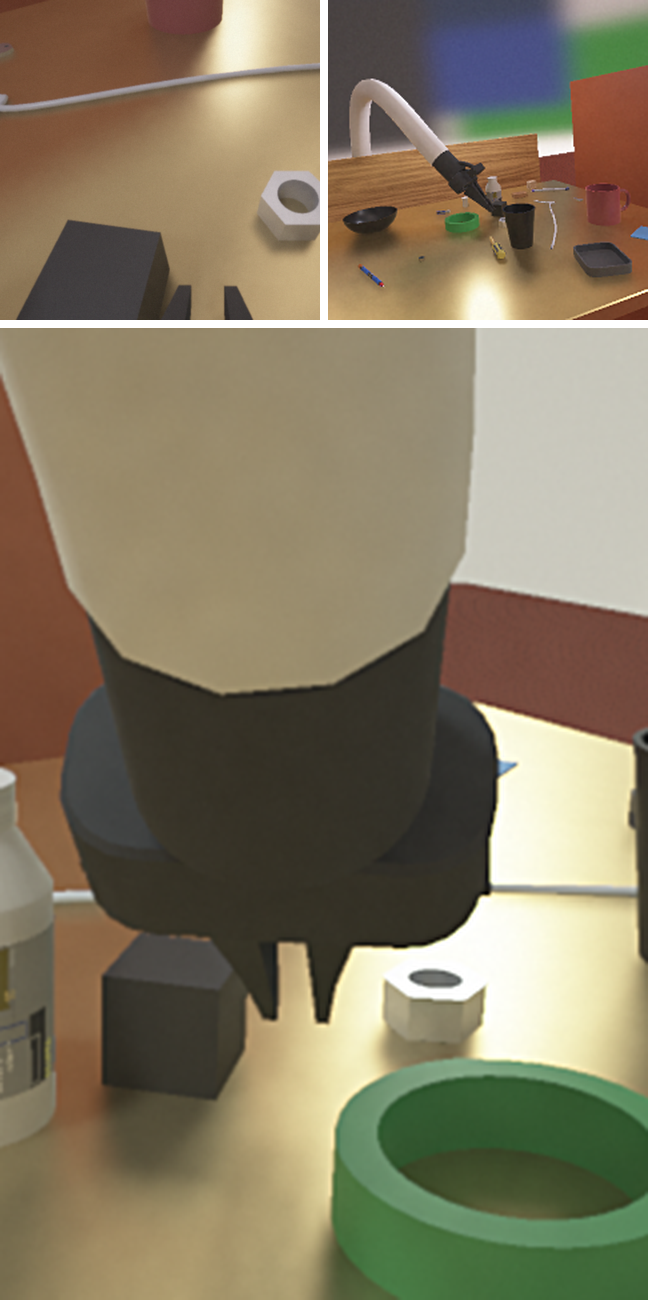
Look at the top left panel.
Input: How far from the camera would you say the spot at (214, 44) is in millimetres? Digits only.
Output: 279
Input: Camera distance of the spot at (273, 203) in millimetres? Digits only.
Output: 135
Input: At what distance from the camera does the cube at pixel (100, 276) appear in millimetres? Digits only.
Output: 103
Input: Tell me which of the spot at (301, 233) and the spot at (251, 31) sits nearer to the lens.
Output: spot at (301, 233)
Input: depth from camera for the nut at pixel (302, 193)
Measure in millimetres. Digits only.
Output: 147
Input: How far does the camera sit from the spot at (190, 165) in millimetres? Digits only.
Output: 180
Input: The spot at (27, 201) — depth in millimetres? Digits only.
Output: 178
